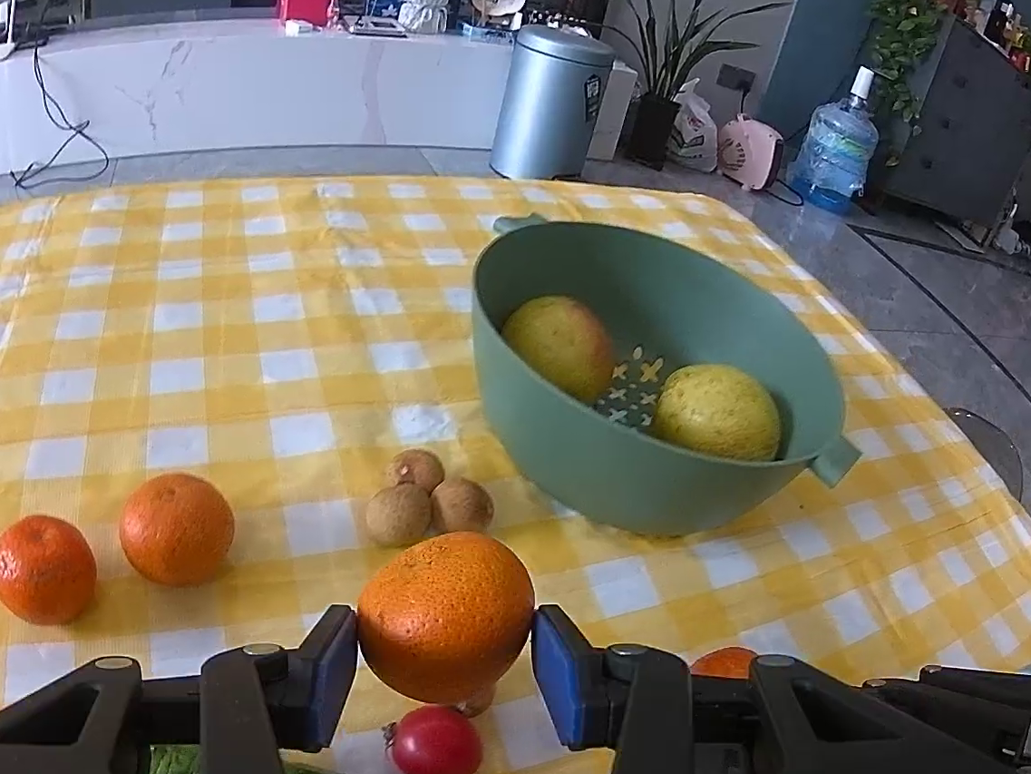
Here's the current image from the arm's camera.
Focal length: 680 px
Operator: A person stands across from the camera looking straight at it. To that person, is the smaller yellow-green fruit at 712,409 on the right or left side of the tomato at 435,745?
Robot: left
Operator: If the photo were rotated 180 degrees, which side of the smaller yellow-green fruit at 712,409 would the orange at 445,618 be on, right or left?
Robot: right
